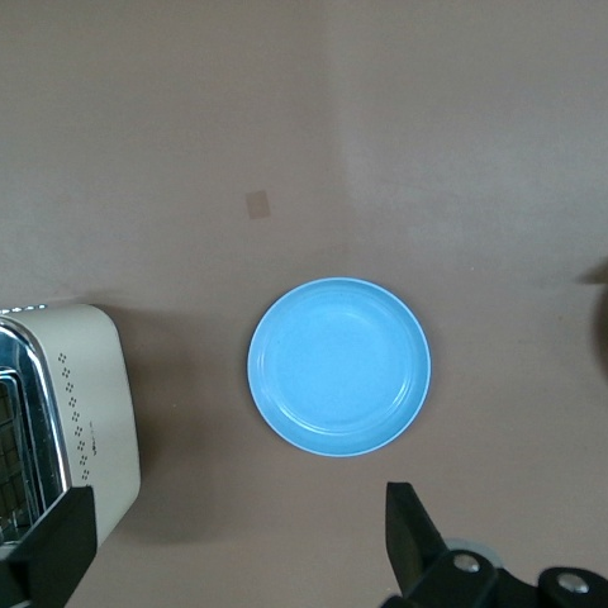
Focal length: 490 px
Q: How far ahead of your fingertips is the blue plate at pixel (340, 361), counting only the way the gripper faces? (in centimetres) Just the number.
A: 38.6
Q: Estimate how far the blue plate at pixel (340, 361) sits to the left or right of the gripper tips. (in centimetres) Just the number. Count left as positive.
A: -8.2
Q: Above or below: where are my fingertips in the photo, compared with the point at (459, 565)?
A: above
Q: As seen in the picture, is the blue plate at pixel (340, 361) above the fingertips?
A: yes
